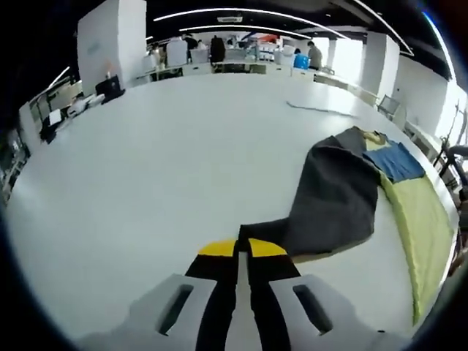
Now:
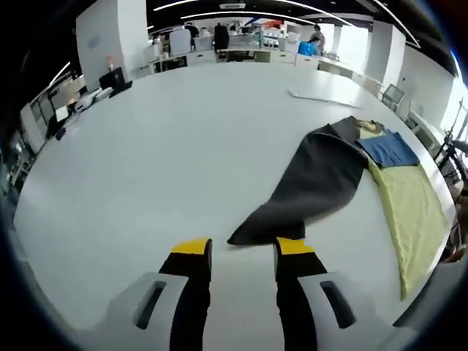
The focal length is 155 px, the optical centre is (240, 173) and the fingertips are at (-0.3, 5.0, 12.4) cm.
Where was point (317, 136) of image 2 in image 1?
[324, 149]
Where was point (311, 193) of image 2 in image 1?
[327, 211]
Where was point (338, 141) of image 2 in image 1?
[345, 153]
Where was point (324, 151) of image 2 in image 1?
[333, 165]
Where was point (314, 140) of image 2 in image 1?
[321, 153]
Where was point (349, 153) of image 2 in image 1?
[359, 166]
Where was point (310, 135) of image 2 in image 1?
[316, 148]
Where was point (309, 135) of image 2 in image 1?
[315, 148]
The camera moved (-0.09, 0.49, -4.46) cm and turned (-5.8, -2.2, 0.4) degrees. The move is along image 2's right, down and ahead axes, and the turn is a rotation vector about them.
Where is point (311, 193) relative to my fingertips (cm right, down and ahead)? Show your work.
Match in image 1: (327, 211)
Lens distortion: too large to triangulate
Depth ≈ 18.6 cm
Right of the camera ≈ 9.2 cm
Down from the camera ≈ 2.6 cm
From the fingertips = (right, down, depth) - fingertips = (9.2, 2.6, 18.6) - (-0.3, 5.0, 12.4) = (9.5, -2.4, 6.2) cm
Would the fingertips close on that exact spot? no
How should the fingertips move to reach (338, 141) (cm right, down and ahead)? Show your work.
Match in image 1: (345, 153)
Lens distortion: too large to triangulate
Depth ≈ 24.0 cm
Right of the camera ≈ 17.9 cm
Down from the camera ≈ -5.8 cm
From the fingertips = (right, down, depth) - fingertips = (17.9, -5.8, 24.0) - (-0.3, 5.0, 12.4) = (18.2, -10.8, 11.6) cm
Would the fingertips close on that exact spot? no
